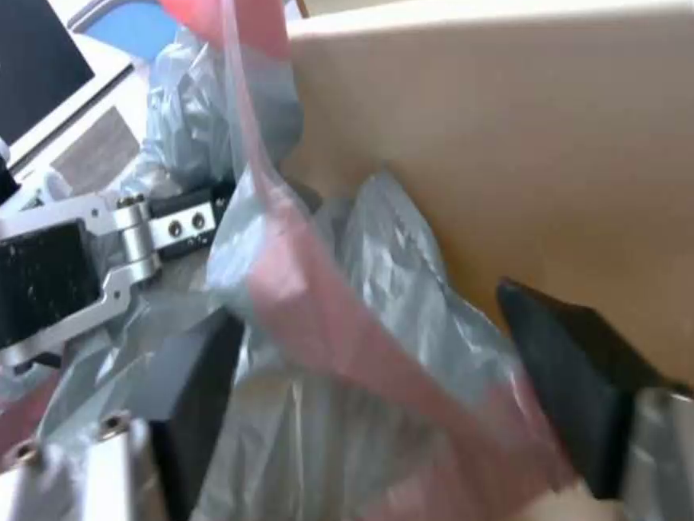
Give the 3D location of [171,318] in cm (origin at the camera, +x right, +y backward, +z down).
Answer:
(-7.3, -16.0, 1.8)

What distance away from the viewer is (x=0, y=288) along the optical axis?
0.123m

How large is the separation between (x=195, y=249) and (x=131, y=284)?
1.14 inches

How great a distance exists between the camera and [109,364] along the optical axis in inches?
5.81

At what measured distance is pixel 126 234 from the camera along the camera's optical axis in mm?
155

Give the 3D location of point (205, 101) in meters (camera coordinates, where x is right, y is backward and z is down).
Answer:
(-0.061, -0.167, -0.051)

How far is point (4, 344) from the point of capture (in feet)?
0.410

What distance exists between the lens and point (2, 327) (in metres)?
0.125

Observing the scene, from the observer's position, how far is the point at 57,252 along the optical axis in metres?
0.136

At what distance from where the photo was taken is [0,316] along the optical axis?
0.408ft

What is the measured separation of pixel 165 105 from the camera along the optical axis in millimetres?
168

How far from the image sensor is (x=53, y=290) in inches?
5.30

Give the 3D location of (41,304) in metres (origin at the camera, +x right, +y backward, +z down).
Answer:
(-0.105, -0.131, 0.011)

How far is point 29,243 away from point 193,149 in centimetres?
6.8

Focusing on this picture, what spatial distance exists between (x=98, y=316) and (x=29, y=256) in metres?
0.027
